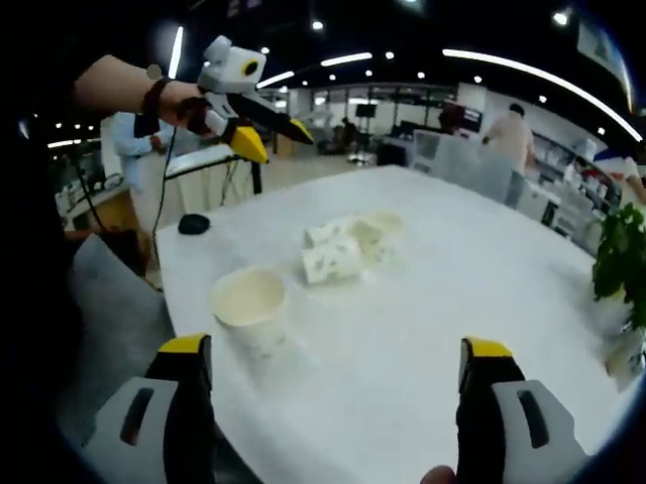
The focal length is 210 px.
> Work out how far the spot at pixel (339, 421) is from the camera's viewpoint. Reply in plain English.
The camera sees the spot at pixel (339, 421) at a depth of 15.6 centimetres.
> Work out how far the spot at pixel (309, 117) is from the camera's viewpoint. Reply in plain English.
The camera sees the spot at pixel (309, 117) at a depth of 497.0 centimetres.
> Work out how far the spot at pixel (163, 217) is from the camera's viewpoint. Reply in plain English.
The camera sees the spot at pixel (163, 217) at a depth of 119.2 centimetres.
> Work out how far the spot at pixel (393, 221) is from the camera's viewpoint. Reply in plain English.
The camera sees the spot at pixel (393, 221) at a depth of 34.0 centimetres.
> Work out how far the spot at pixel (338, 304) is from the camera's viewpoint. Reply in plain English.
The camera sees the spot at pixel (338, 304) at a depth of 29.3 centimetres.
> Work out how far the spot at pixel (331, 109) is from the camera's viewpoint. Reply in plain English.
The camera sees the spot at pixel (331, 109) at a depth of 511.1 centimetres.
